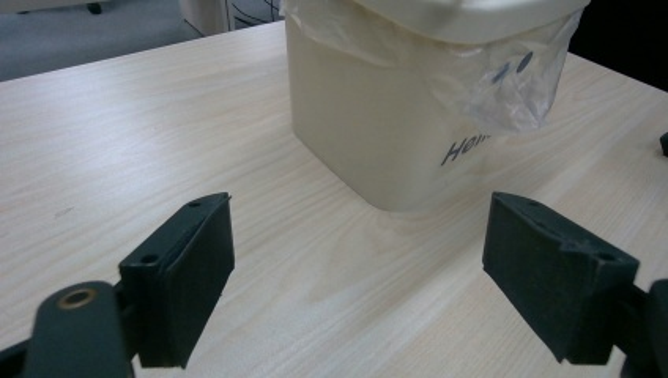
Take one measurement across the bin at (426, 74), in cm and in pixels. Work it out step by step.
Real span ≈ 18.2 cm
Edges: (292, 105), (550, 105)
Apparent span = 550 - 292 = 258 px
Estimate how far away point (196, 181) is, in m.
0.26
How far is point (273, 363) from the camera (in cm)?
17.8
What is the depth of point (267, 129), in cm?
30.7
